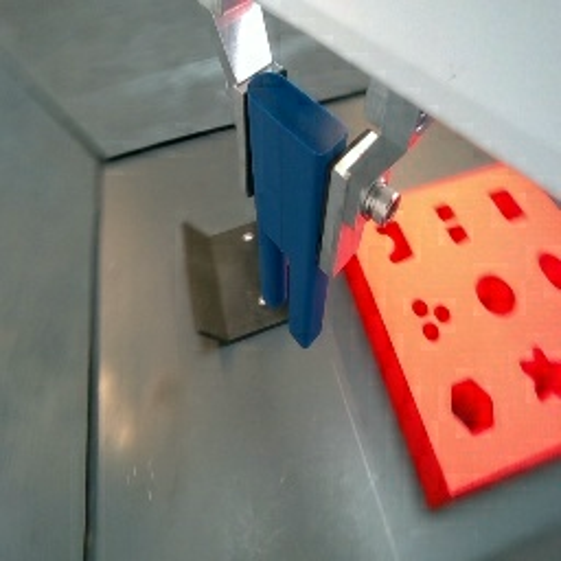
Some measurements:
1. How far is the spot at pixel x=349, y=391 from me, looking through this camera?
Along the camera's viewing axis, the spot at pixel x=349, y=391 is 344 mm out.
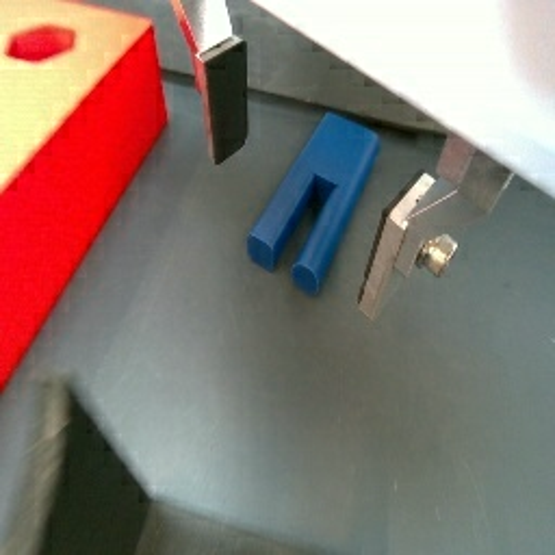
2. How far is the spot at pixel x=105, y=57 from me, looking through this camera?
Along the camera's viewing axis, the spot at pixel x=105, y=57 is 174 mm out.
